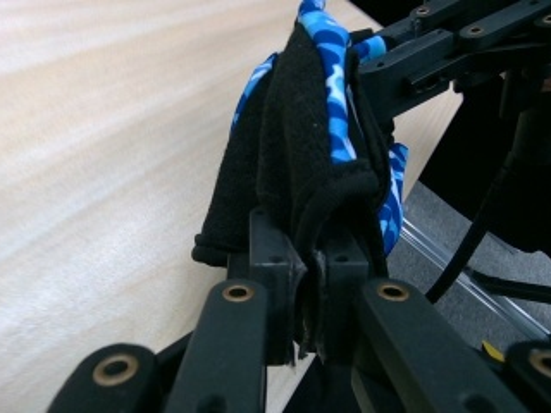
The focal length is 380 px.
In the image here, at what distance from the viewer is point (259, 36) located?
10.98 inches

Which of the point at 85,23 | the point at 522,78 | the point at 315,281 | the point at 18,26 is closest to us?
the point at 315,281

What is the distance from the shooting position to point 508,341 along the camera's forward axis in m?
1.165

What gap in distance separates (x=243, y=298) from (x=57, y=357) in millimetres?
88

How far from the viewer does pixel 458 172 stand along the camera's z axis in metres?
1.151

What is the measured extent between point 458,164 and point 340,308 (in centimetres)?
119.8

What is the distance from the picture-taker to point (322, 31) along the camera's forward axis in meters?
0.098

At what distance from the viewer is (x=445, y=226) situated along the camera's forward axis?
133.7cm

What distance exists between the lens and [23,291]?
0.123m

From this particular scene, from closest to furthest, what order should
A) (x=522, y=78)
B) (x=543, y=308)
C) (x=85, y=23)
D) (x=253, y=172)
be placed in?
(x=253, y=172)
(x=522, y=78)
(x=85, y=23)
(x=543, y=308)

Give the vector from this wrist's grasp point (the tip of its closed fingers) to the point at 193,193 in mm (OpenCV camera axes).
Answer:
(-44, -14, 62)

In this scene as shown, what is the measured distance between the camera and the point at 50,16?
0.202 m

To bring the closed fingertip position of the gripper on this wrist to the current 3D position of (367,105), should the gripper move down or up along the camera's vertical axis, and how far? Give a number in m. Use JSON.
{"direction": "up", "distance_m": 0.034}

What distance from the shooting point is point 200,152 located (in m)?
0.192

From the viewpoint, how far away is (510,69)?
5.35 inches

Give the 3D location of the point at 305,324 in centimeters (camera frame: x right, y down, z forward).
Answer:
(0.7, 2.8, 8.8)

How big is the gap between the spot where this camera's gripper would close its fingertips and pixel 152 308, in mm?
65

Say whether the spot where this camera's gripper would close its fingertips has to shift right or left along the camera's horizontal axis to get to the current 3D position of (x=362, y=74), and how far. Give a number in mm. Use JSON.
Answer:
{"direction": "right", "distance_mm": 21}

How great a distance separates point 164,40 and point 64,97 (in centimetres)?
8.2

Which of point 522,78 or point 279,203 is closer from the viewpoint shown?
point 279,203

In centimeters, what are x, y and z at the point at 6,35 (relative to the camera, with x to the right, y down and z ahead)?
(-13.5, -8.6, 18.1)

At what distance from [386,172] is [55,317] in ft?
0.378

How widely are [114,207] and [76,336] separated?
0.054m

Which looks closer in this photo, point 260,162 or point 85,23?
point 260,162

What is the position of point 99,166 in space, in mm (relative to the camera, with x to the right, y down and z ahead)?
(-78, -18, 162)

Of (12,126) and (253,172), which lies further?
(12,126)

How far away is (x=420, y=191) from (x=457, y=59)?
134.2 cm
